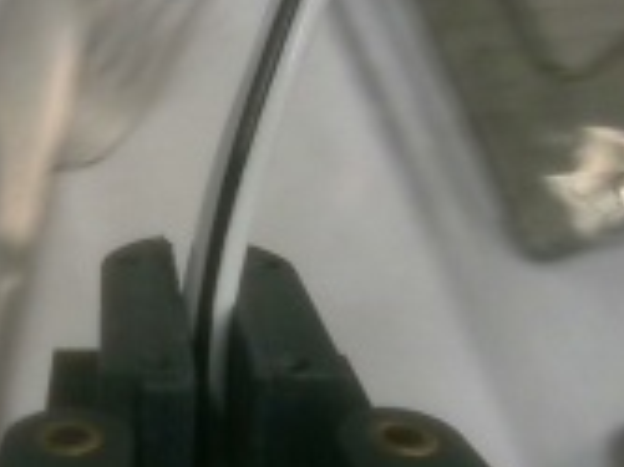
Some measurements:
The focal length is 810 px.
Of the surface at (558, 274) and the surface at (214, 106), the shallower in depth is the surface at (214, 106).
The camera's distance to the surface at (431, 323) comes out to 20.3 cm.
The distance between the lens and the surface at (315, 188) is 20.1 cm.
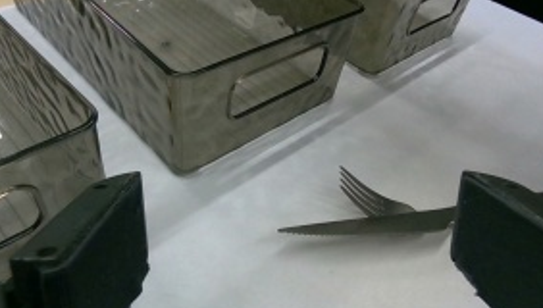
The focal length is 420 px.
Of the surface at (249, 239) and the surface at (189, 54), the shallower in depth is the surface at (249, 239).
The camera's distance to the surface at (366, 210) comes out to 25.5 cm.
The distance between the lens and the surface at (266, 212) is 24.7 cm.
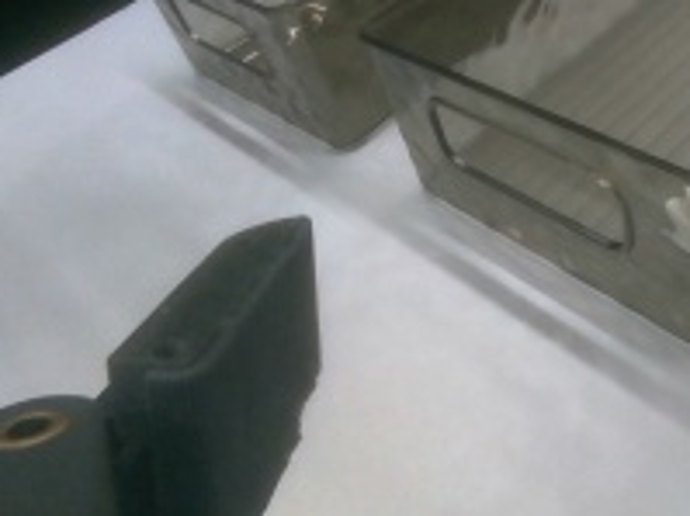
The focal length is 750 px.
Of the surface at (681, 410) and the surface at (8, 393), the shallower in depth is the surface at (681, 410).
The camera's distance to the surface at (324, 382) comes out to 26.4 cm.
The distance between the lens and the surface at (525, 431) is 22.4 cm.
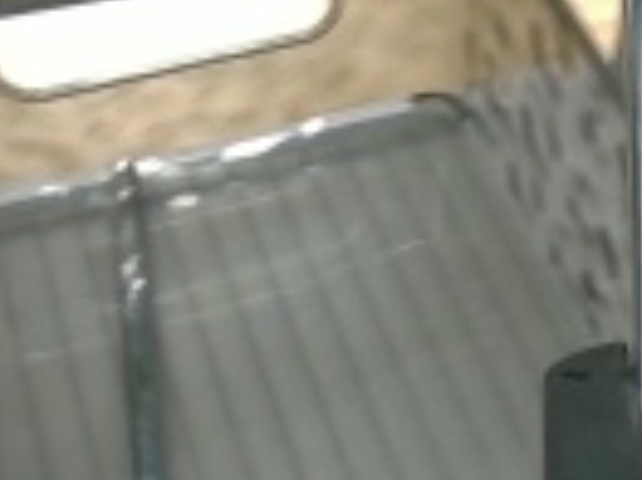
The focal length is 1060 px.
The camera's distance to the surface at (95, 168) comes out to 30.7 cm.
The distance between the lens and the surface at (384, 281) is 27.8 cm.
